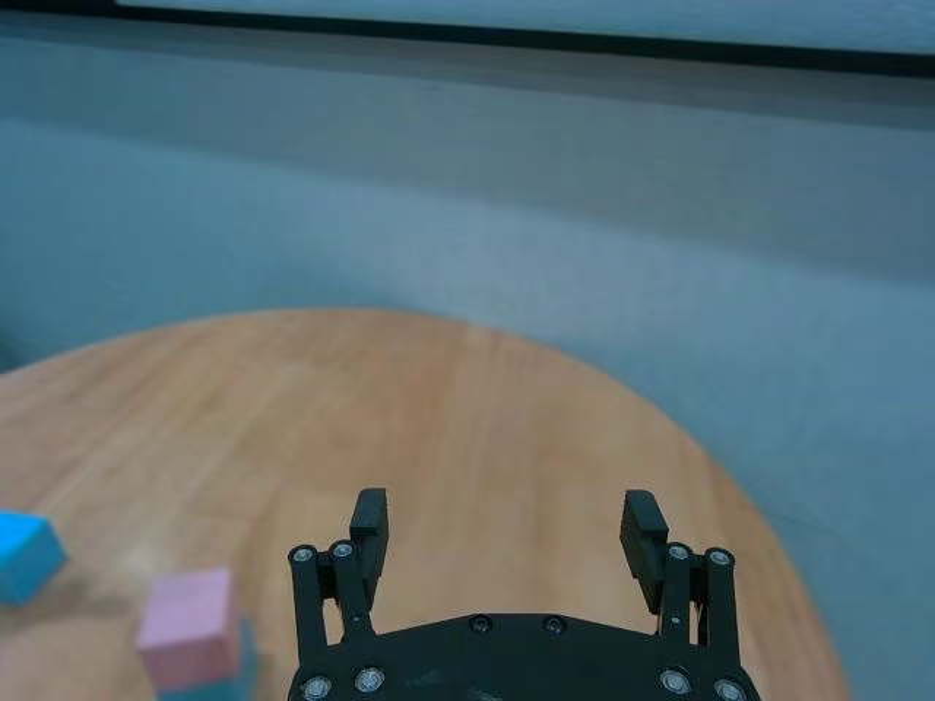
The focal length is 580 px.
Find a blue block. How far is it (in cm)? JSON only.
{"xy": [31, 548], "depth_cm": 28.3}
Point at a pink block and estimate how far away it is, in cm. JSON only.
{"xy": [190, 631], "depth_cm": 21.2}
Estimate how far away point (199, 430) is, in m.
0.40
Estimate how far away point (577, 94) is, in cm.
41.9
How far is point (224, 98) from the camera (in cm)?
55.4
